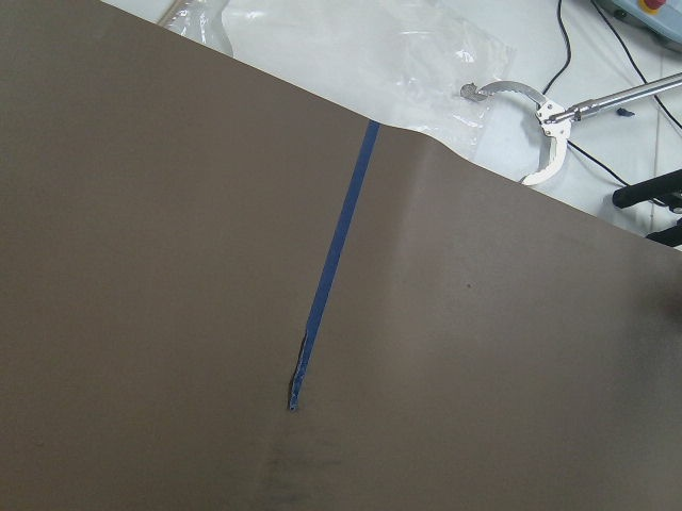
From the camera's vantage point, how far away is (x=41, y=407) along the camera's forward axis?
31.7 cm

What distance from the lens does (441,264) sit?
42.5 cm

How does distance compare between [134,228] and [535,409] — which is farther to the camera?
[535,409]

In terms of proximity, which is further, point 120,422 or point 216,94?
point 216,94

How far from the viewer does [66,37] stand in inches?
15.17

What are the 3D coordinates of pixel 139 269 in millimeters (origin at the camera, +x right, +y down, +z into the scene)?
(-145, 8, 356)

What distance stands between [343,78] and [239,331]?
342 mm

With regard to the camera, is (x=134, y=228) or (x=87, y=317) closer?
(x=87, y=317)

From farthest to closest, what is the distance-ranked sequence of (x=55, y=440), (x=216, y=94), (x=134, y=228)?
(x=216, y=94) → (x=134, y=228) → (x=55, y=440)

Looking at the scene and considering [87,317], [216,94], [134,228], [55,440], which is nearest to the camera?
[55,440]

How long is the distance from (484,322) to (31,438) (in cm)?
34.1

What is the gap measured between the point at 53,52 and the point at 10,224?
5.54 inches

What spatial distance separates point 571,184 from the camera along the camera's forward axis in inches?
24.62

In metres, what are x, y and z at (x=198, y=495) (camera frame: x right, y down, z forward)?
(-0.095, 0.158, 0.329)

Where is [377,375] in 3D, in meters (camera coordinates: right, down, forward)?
(0.028, 0.091, 0.385)

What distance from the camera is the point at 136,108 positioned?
0.386 m

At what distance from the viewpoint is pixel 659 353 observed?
0.465 meters

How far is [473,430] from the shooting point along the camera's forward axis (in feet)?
1.295

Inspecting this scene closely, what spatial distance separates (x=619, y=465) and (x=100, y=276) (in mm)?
446

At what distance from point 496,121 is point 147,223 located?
17.48 inches

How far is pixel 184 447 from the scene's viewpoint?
334 mm

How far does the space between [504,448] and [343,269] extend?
7.61 inches

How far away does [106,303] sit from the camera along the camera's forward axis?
13.53 inches
